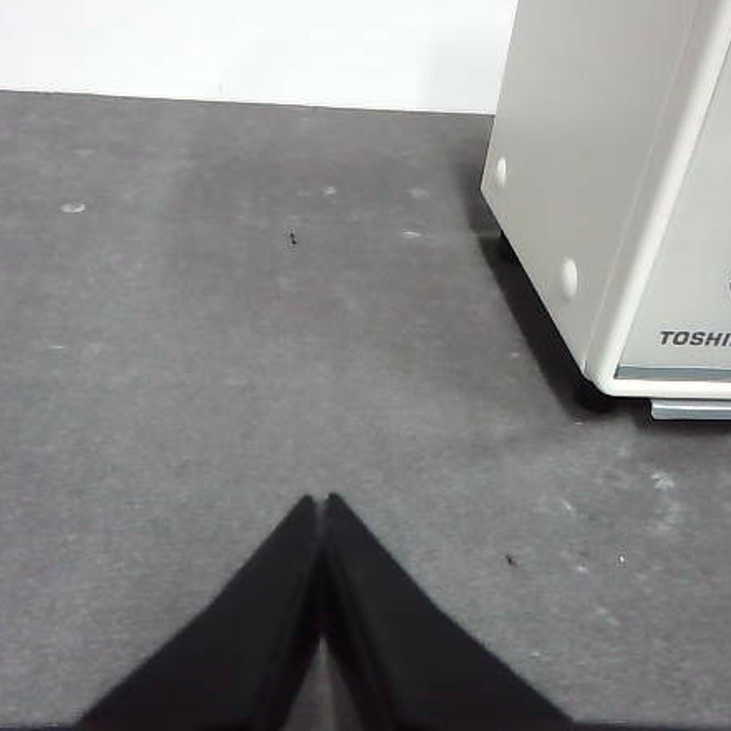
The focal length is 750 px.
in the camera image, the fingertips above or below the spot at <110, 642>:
above
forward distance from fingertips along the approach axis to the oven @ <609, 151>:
19.7 centimetres
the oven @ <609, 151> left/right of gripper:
right
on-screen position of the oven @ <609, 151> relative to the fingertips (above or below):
above
